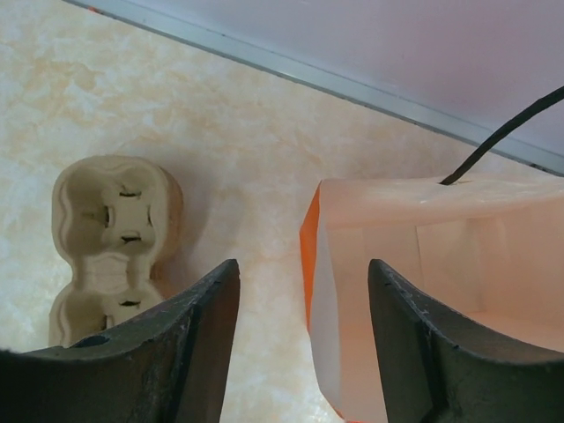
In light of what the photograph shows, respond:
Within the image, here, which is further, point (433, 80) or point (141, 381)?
point (433, 80)

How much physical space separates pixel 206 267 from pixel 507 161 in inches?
15.11

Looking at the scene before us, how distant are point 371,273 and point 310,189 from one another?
0.312 metres

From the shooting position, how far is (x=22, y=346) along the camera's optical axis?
0.427 m

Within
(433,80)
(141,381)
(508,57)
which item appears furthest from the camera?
(433,80)

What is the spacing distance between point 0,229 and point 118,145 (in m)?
0.155

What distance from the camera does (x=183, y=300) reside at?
0.334ft

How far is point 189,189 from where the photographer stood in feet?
1.463

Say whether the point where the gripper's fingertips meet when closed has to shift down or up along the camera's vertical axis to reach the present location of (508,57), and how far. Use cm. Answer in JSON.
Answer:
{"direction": "up", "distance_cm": 16.3}

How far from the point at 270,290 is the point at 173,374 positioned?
0.359m

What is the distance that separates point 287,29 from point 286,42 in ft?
0.081

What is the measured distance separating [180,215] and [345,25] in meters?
0.250

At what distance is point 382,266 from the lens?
13.1cm

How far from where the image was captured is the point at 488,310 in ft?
1.350

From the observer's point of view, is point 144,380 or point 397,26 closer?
point 144,380

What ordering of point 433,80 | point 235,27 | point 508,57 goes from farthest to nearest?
point 235,27 → point 433,80 → point 508,57

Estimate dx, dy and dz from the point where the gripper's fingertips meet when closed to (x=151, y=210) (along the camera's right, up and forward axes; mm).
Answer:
(-129, 23, 214)

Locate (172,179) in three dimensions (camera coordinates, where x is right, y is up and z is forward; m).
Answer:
(-0.104, 0.031, 0.374)

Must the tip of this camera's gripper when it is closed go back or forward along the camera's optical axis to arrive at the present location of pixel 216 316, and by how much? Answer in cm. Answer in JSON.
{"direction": "back", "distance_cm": 3.8}

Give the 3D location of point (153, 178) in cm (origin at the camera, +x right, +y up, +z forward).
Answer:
(-11.9, 3.1, 36.8)

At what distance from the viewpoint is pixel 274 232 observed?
1.442ft

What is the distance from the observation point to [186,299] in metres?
0.103

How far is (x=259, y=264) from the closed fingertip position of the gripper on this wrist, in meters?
0.291

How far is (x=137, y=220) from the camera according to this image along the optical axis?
402 millimetres

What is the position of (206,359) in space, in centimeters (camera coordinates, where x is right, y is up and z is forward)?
(-2.0, -3.9, 10.2)

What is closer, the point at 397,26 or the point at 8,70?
the point at 397,26

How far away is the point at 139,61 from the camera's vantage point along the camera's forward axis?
1.526ft
